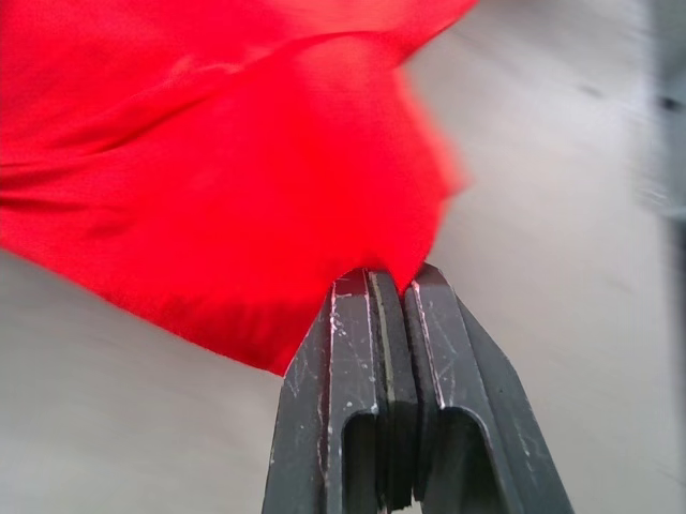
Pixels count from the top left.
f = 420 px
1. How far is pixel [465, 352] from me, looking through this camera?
Roughly 6.3 centimetres
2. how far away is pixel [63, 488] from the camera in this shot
Roughly 9.3 centimetres
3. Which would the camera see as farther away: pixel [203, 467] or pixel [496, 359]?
Pixel [203, 467]
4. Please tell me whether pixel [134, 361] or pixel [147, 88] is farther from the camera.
Pixel [147, 88]
